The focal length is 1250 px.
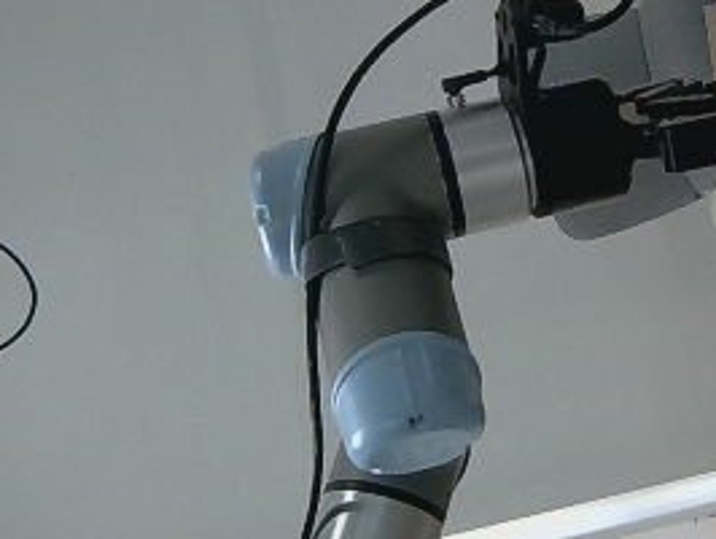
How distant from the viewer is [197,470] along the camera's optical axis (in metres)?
2.15

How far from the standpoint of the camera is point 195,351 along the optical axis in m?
2.11

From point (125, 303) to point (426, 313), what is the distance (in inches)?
59.10

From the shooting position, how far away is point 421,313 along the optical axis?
0.64 m

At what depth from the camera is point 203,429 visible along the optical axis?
7.018 ft

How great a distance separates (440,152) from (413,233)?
0.05 m

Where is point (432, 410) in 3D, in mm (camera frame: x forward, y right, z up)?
(610, 36, -68)

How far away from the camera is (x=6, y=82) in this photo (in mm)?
2012

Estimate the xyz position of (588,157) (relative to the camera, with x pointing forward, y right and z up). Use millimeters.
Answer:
(676, 125, 61)

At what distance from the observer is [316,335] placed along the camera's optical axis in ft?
2.15

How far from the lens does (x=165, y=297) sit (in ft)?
6.85

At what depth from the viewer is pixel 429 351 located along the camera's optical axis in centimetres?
62.6

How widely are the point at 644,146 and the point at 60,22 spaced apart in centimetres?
148.5

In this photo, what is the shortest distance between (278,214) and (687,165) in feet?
0.72

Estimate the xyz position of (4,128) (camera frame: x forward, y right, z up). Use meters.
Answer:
(2.026, -0.538, 0.220)

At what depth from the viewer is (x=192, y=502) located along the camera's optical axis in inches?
85.32
